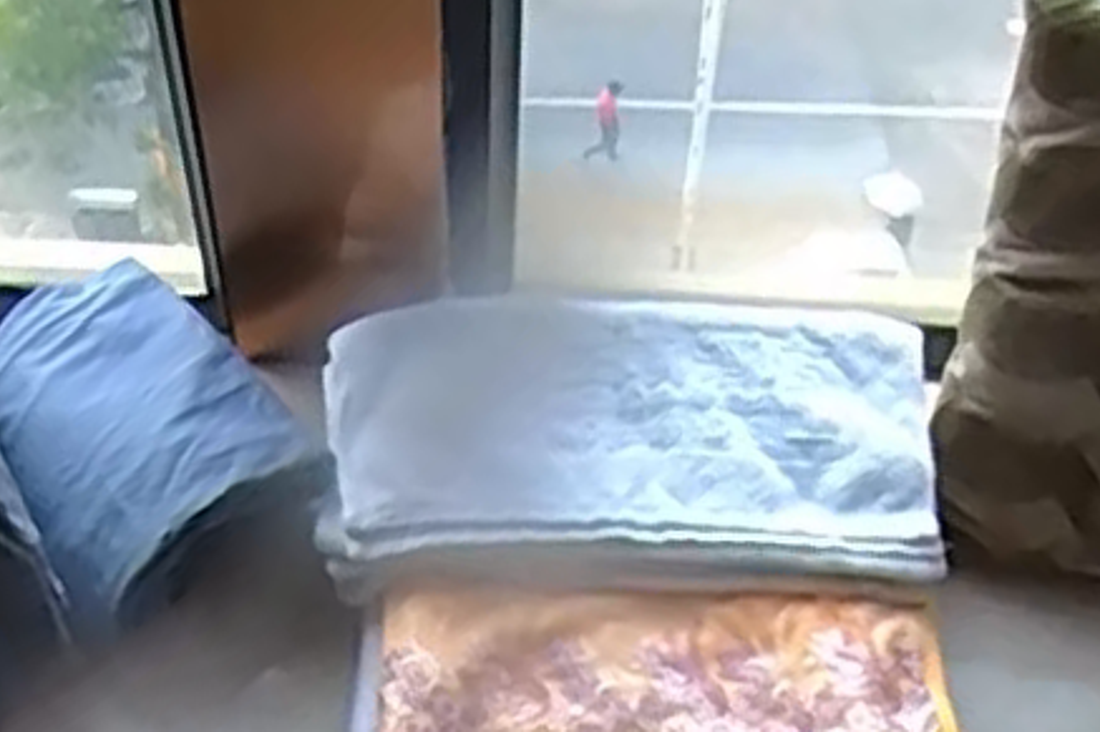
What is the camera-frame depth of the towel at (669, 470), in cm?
102.7
